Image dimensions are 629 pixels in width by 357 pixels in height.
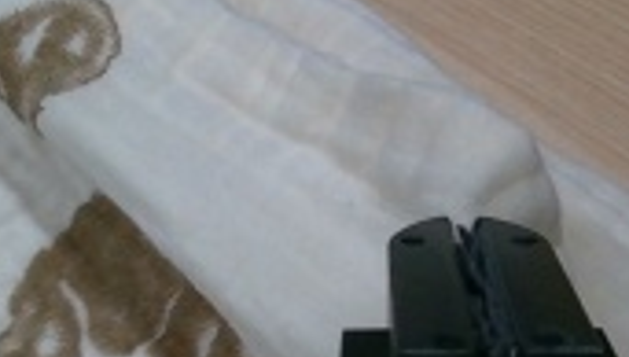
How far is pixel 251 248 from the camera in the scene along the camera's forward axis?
129mm

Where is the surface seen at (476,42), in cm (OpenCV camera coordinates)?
(4.0, -3.3, 19.4)

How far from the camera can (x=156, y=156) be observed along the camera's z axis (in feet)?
0.47

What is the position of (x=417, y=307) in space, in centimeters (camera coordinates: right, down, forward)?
(1.1, 1.3, 8.2)

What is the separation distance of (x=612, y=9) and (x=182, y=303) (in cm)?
12.4

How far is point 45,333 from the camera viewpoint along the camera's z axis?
16.7 centimetres

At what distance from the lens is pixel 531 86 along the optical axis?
18.4 centimetres

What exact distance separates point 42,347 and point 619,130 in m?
0.13

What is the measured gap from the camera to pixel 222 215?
0.438 feet

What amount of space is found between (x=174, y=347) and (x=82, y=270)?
0.03m

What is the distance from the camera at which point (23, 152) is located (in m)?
0.19

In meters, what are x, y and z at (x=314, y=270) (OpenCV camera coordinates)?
(0.000, 0.014, 0.123)

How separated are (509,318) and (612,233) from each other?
0.07 meters

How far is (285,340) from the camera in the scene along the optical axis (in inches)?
4.66

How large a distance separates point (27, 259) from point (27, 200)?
1.5 cm

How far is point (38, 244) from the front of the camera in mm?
179

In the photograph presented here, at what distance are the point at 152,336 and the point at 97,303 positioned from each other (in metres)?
0.02

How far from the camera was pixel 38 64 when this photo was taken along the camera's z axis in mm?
162
